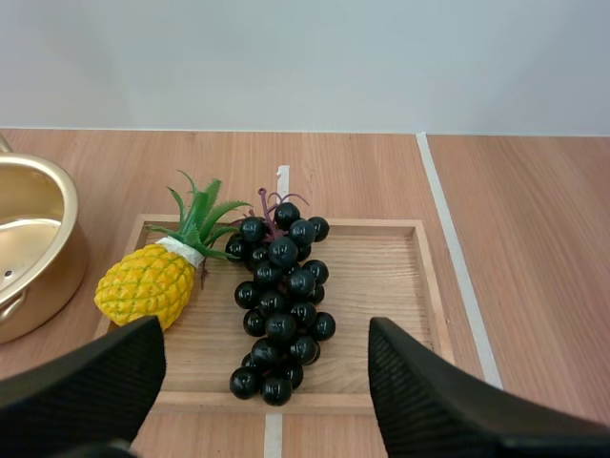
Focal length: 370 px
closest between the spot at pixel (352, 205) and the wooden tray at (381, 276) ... the wooden tray at (381, 276)
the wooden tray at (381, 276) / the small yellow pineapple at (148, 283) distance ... 187mm
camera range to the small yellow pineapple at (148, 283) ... 250mm
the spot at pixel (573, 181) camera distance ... 406mm
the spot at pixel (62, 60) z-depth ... 368mm
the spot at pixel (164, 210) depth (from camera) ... 370mm
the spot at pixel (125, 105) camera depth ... 413mm
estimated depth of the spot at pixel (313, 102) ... 413mm
